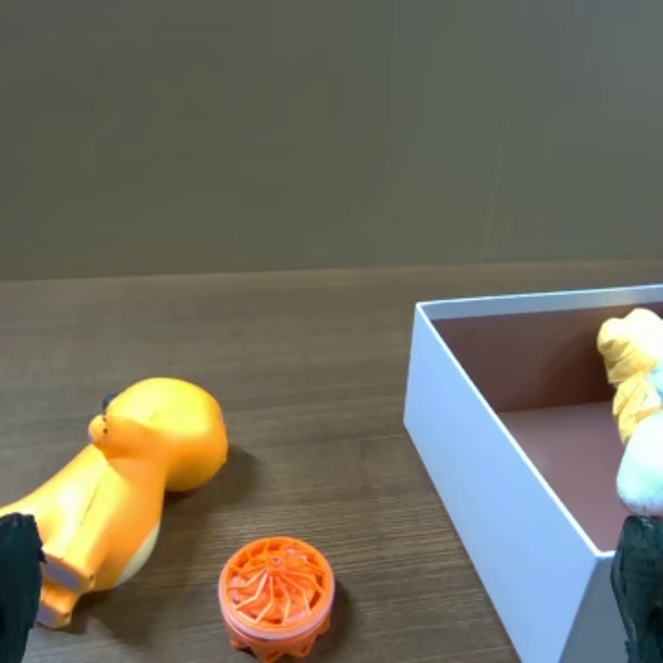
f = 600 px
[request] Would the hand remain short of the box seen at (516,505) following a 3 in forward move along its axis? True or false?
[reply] true
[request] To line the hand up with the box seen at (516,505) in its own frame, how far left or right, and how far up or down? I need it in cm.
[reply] Go 7.8 cm to the right and 10.3 cm down.
